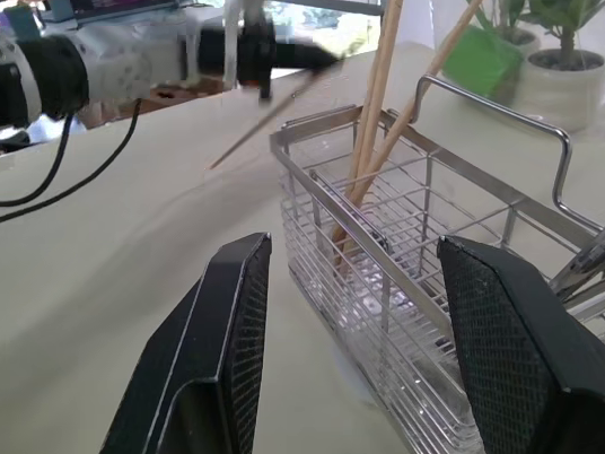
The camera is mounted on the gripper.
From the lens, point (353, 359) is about 31.3cm away.
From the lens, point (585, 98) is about 57.7cm away.
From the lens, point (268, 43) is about 36.5cm away.
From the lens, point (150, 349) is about 6.5cm away.
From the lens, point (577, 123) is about 58.1cm away.
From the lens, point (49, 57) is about 29.9cm away.
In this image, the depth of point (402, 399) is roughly 26.6cm.
